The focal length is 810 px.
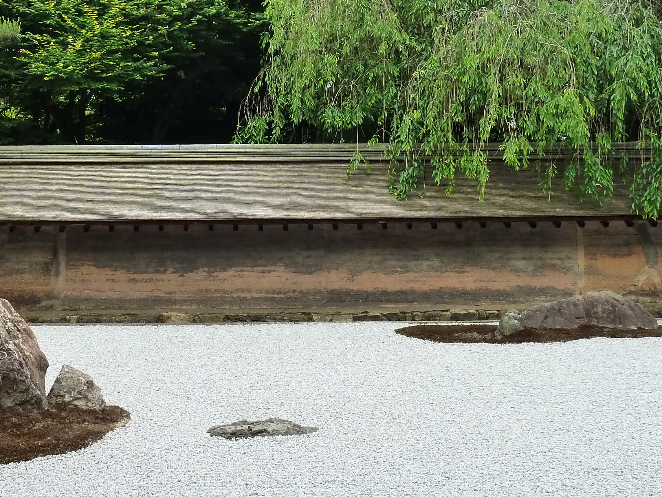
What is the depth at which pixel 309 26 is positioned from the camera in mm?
10625

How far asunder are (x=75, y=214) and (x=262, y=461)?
6294mm

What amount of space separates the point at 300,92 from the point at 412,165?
1.86 meters

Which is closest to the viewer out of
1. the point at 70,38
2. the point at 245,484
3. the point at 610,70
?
the point at 245,484

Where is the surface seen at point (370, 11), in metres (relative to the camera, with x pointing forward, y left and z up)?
(10.52, -0.52, 3.13)

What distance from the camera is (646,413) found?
6.19 meters

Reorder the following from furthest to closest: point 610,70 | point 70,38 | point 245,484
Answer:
point 70,38 > point 610,70 > point 245,484

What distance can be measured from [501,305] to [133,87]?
993 cm

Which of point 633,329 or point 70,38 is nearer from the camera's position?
point 633,329

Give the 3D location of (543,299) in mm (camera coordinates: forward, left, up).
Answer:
(11224, -2829, -664)

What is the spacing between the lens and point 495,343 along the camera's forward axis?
29.9 feet

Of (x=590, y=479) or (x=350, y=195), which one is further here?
(x=350, y=195)

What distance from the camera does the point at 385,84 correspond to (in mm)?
10836

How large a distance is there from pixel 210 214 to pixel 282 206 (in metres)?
0.97

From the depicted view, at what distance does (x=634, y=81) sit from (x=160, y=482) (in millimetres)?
7532

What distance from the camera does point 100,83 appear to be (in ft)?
51.3

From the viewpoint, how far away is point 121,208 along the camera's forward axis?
1044cm

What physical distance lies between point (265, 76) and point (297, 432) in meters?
8.05

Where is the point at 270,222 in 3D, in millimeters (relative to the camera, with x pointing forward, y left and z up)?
(10607, 805, 351)

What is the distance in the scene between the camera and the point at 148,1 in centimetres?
1631

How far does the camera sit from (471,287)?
11136mm

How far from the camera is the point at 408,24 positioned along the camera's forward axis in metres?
10.8

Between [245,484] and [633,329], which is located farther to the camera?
[633,329]
